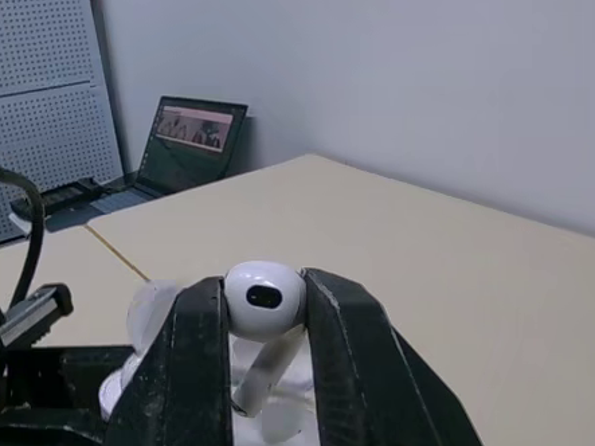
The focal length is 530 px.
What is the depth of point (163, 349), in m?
0.074
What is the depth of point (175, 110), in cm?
107.3
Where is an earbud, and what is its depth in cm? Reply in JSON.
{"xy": [265, 290], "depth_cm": 9.6}
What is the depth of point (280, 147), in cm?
91.6
